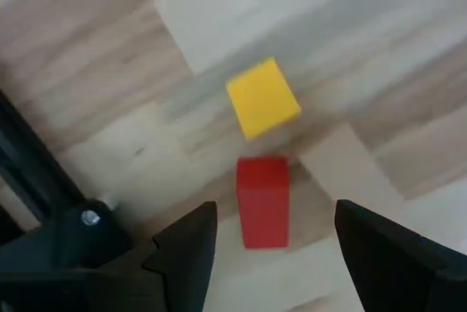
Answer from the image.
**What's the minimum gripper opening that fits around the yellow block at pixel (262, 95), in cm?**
3.0 cm

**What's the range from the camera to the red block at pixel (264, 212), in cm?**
16.5 cm

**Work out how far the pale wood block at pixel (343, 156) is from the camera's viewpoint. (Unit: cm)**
17.9 cm

